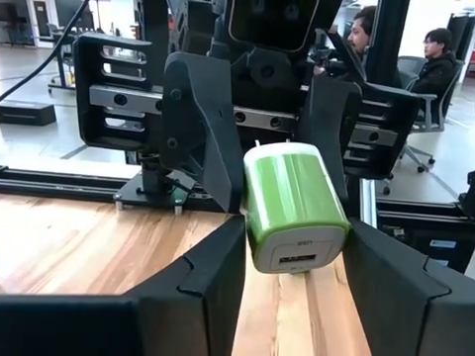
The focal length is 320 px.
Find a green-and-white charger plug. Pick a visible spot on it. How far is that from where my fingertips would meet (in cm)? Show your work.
Where the fingertips would meet: at (293, 237), depth ~ 11.0 cm
Green-and-white charger plug: at (298, 225), depth ~ 9.0 cm
Ahead = object depth - fingertip depth = 9.0 - 11.0 = -2.0 cm
Right of the fingertips ~ 0.0 cm
Down from the fingertips ~ -0.6 cm
Total distance = sqrt(ahead**2 + right**2 + down**2) = sqrt((-2.0)**2 + 0.0**2 + (-0.6)**2) = 2.1 cm
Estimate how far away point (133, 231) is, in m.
0.517
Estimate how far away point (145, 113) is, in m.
0.169
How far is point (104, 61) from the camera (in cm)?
15.2
